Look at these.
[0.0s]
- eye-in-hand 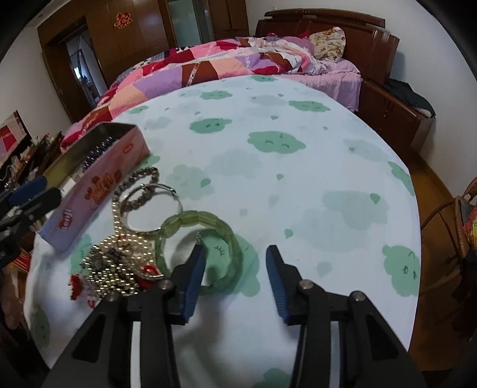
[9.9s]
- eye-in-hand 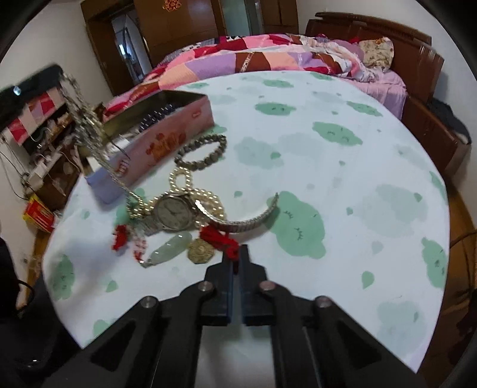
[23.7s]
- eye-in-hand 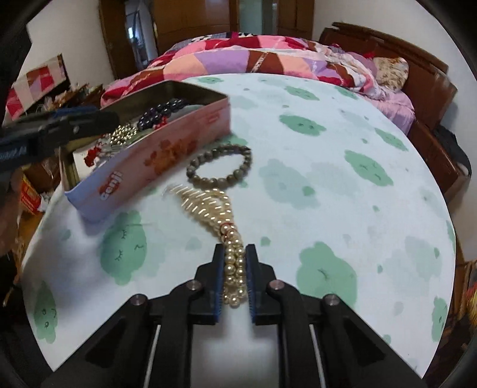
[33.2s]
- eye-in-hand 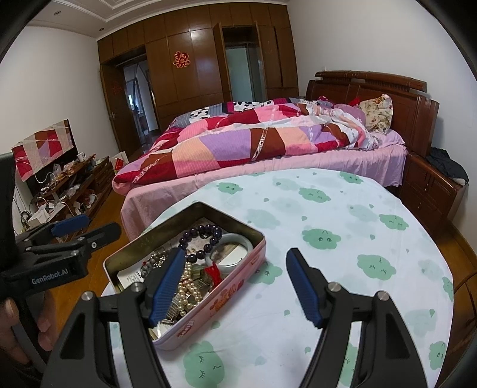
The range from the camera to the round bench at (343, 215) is twenty-nine centimetres.
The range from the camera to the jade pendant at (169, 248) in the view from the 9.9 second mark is fourteen centimetres.
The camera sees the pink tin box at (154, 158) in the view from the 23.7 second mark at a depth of fifteen centimetres.
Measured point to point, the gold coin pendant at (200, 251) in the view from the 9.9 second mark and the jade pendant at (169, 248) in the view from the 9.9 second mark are three centimetres apart.
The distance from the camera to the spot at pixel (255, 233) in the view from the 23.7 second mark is thirteen centimetres.
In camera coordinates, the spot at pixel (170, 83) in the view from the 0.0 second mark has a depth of sixty-nine centimetres.
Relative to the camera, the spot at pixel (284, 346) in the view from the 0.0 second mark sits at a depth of nine centimetres.
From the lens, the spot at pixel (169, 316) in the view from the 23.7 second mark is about six centimetres away.
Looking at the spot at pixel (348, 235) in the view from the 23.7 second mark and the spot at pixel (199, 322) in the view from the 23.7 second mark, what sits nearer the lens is the spot at pixel (199, 322) in the view from the 23.7 second mark.
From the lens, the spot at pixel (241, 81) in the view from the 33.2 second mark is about three hundred twenty-four centimetres away.
